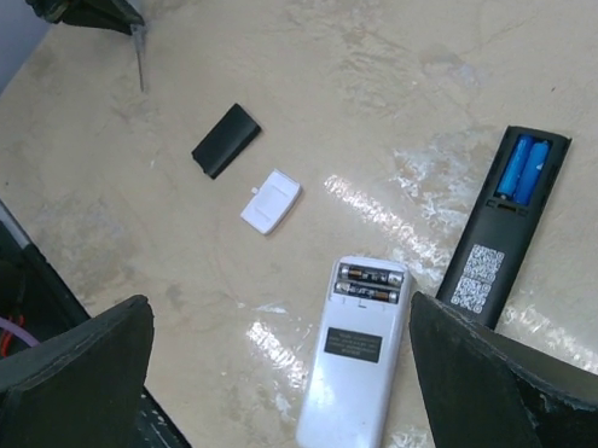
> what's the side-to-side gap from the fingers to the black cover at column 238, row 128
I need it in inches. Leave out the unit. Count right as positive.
-1.5
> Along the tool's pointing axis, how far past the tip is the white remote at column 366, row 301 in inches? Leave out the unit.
3.7
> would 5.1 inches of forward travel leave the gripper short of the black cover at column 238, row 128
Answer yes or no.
Yes.
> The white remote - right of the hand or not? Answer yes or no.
Yes.
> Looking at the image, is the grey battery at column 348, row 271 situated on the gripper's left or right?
right
